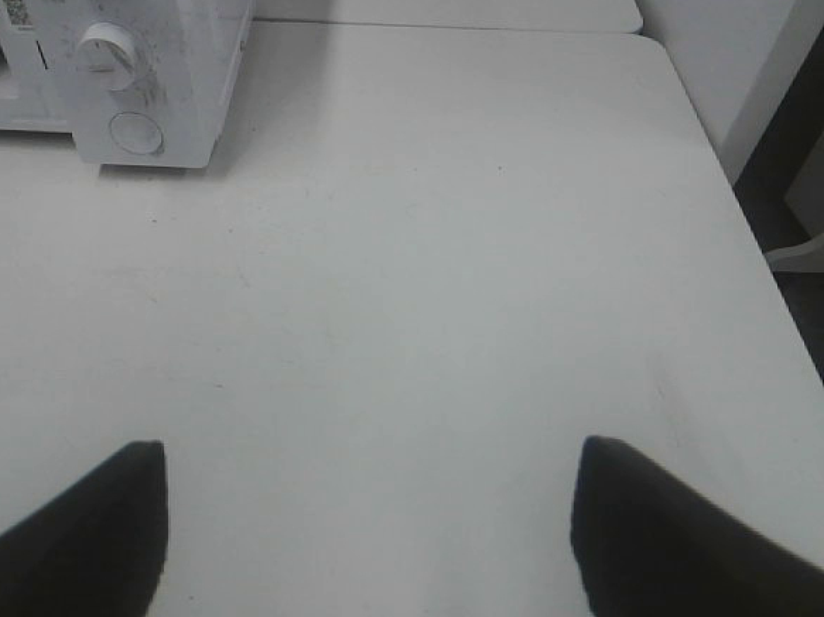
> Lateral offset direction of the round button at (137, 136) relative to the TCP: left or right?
Left
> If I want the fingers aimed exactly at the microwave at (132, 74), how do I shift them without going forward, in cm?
Left: 14.1 cm, then up: 5.0 cm
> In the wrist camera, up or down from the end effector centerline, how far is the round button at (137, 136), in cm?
Up: 0.7 cm
